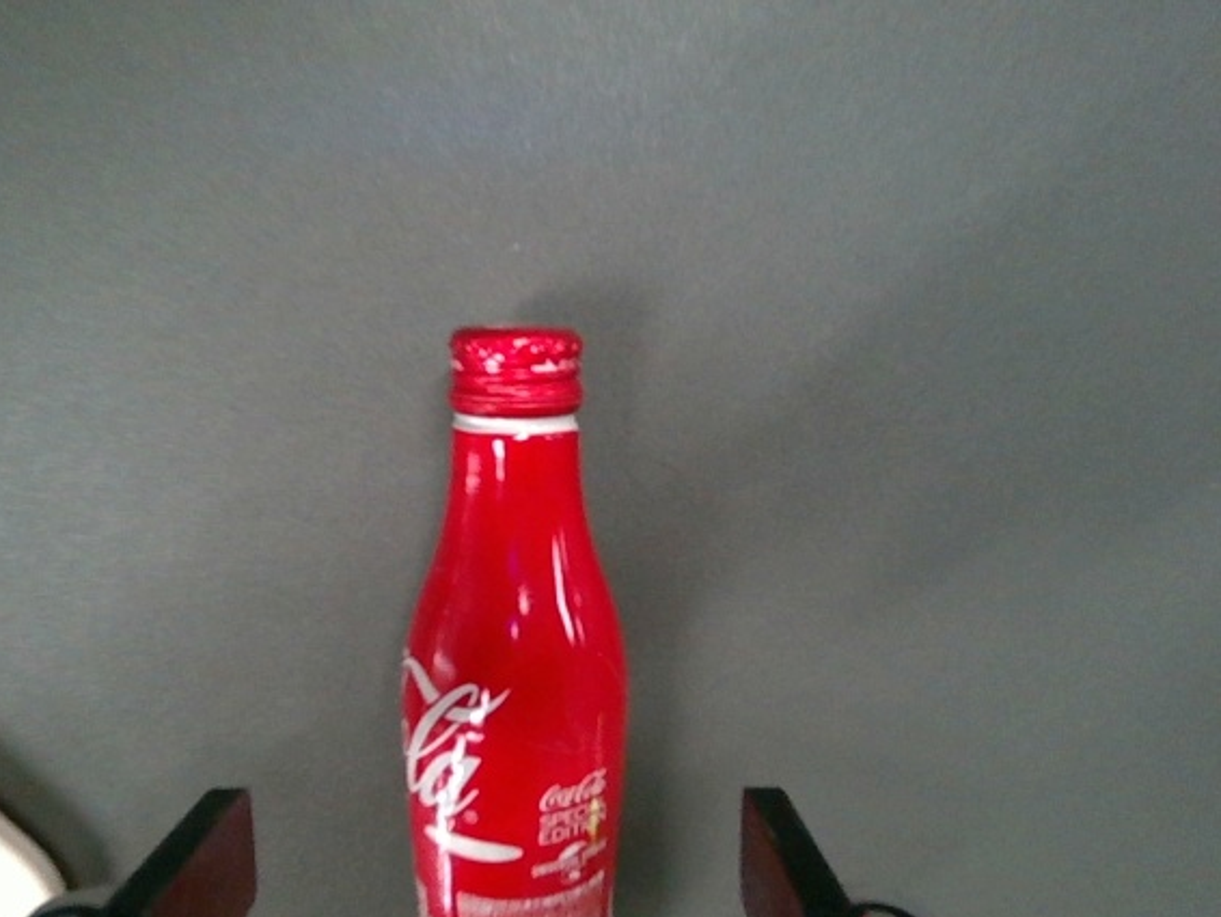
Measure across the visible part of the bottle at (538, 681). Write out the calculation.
True size ≈ 4.7 cm
Edges: (402, 681), (624, 681)
Size in the image = 624 − 402 = 222 px
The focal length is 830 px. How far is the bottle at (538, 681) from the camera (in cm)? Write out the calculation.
Distance = focal length × true size ÷ size in the image = 830 × 4.7 ÷ 222 = 17.6 cm
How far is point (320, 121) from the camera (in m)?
0.182
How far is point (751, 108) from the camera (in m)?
0.187
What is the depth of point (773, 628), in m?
0.216
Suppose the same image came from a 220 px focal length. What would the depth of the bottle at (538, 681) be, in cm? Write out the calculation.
Distance = focal length × true size ÷ size in the image = 220 × 4.7 ÷ 222 = 4.7 cm
